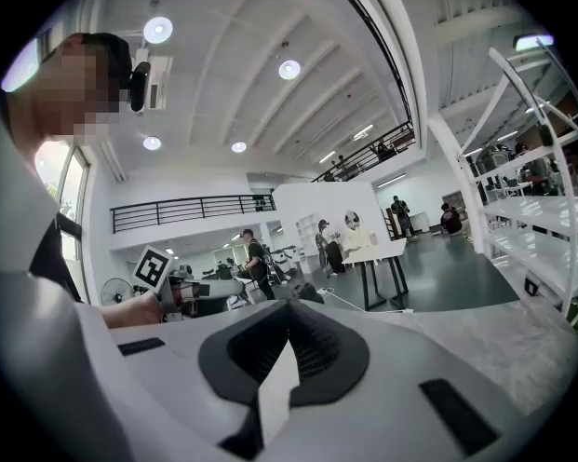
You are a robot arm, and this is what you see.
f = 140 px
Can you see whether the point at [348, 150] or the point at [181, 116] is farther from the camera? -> The point at [348, 150].
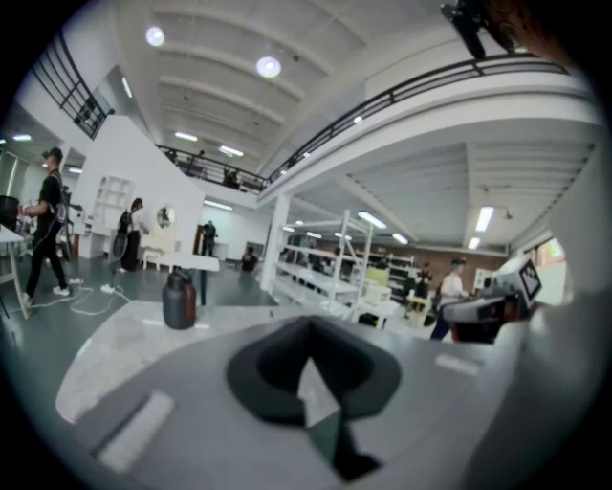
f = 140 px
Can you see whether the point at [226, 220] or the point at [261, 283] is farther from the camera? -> The point at [226, 220].
